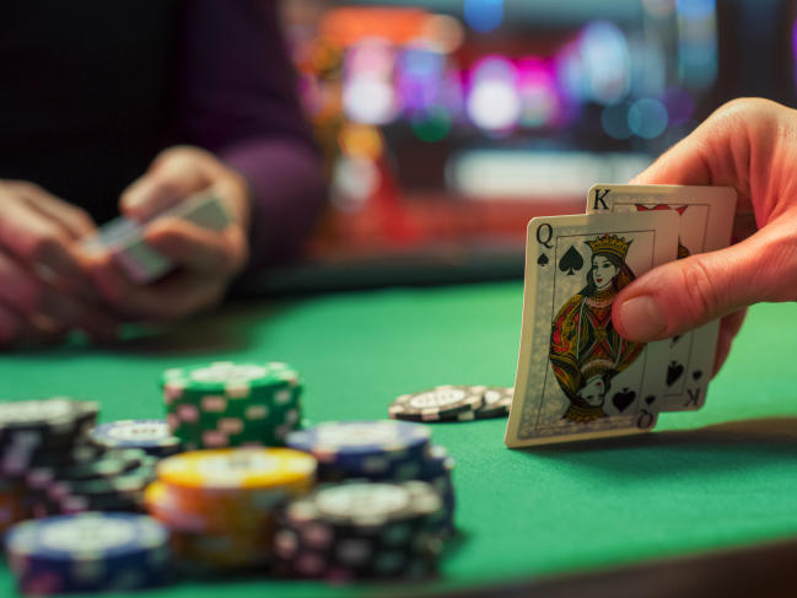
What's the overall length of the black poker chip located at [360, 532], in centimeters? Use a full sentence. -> The estimate for the length of the black poker chip located at [360, 532] is 4.0 centimeters.
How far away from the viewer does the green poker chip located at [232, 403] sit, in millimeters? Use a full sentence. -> The z-distance from the camera to the green poker chip located at [232, 403] is 484 millimeters.
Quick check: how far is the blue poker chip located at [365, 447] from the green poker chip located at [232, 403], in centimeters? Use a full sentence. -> Going straight from the blue poker chip located at [365, 447] to the green poker chip located at [232, 403] covers 5.8 centimeters.
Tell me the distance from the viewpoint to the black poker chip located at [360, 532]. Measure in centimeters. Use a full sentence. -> Relative to the camera, the black poker chip located at [360, 532] sits at a depth of 39.7 centimeters.
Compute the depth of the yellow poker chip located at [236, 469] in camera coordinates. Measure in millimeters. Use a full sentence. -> From the lens, the yellow poker chip located at [236, 469] is about 431 millimeters away.
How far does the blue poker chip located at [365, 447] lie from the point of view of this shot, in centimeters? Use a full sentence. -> The range from the camera to the blue poker chip located at [365, 447] is 44.6 centimeters.
